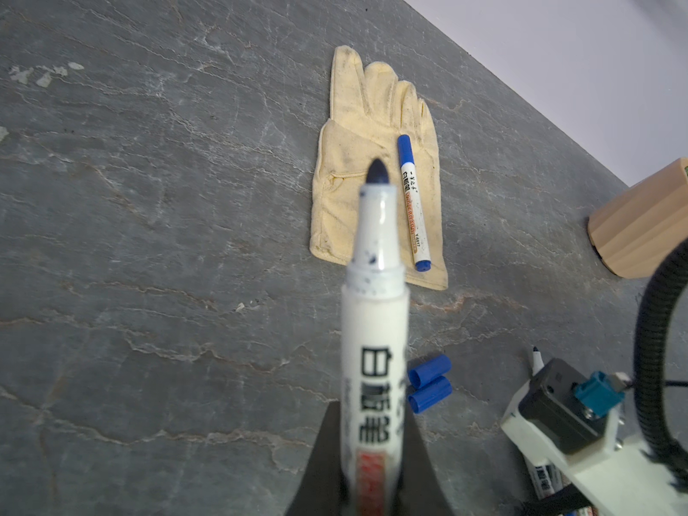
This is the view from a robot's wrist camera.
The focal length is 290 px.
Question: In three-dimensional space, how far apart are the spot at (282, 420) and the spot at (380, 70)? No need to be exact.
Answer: 13 inches

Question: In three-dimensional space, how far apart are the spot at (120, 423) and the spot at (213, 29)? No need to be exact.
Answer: 12 inches

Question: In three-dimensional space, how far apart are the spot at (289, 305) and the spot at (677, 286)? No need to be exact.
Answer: 8 inches

